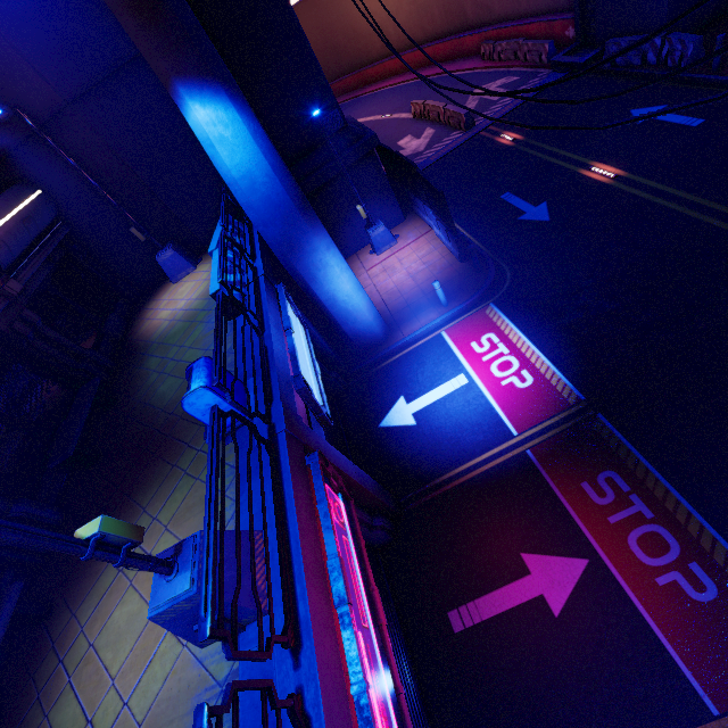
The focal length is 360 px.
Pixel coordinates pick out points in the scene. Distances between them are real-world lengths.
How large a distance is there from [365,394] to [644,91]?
16.4 meters

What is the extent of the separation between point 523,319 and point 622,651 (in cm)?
776

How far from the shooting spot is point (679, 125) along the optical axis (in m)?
12.5

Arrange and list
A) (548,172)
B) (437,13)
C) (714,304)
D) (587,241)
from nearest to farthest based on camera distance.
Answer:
(714,304), (587,241), (548,172), (437,13)

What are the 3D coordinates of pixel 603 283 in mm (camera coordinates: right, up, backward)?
(6743, 2258, -10250)

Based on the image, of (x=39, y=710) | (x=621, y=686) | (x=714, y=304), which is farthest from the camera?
(x=714, y=304)

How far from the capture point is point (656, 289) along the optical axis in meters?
9.41

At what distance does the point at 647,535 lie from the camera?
22.0ft

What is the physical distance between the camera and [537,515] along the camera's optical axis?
771cm

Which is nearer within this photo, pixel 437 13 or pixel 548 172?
pixel 548 172

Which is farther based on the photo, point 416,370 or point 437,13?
point 437,13

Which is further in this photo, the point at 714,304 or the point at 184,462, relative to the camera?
the point at 714,304

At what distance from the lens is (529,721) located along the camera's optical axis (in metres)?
6.05

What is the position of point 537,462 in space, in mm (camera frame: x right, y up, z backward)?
(3969, -2251, -8328)

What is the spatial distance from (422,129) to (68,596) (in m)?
26.4

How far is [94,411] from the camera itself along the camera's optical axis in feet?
33.5

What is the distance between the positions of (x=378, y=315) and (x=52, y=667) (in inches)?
416

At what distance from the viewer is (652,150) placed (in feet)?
40.6

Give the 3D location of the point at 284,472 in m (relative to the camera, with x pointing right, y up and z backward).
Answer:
(-1.13, -1.56, -5.21)

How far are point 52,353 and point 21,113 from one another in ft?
21.4

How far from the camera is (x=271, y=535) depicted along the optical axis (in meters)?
4.71

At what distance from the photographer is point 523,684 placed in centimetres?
634

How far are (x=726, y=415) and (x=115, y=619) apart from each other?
11448 millimetres
